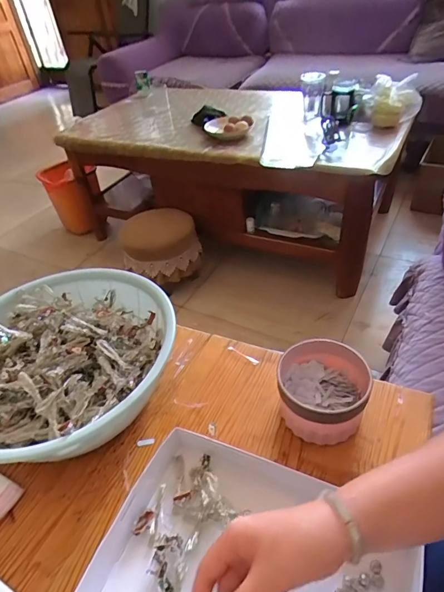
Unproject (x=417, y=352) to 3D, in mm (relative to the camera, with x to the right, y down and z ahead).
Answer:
(369, 107, 746)

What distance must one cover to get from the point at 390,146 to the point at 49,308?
137.9 centimetres

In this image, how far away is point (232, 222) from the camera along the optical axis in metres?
1.532

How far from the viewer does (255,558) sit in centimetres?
30.4

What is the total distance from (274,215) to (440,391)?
947 millimetres

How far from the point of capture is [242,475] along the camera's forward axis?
1.575ft

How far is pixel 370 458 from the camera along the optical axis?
49.8 cm

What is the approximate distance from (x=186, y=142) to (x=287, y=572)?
4.755 ft

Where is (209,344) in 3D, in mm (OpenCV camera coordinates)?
(-21, 81, 666)

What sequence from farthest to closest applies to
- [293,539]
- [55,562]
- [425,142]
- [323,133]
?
[425,142] → [323,133] → [55,562] → [293,539]

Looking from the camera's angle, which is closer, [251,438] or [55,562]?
[55,562]

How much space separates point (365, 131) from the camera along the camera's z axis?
144.0cm

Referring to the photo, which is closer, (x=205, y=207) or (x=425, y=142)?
(x=205, y=207)

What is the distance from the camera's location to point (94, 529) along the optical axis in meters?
0.460

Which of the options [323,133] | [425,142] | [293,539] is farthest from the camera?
[425,142]

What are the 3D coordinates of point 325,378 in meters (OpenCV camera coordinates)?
(0.143, 0.115, 0.547)

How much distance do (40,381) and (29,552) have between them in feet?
0.624

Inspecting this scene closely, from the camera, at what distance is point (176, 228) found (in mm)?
1565

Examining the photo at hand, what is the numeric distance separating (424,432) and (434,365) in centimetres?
22.7

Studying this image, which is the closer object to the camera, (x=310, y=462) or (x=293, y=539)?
(x=293, y=539)

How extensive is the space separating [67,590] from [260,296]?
128.2cm

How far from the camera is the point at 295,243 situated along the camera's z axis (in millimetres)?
1497

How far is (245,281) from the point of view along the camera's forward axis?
1638 mm
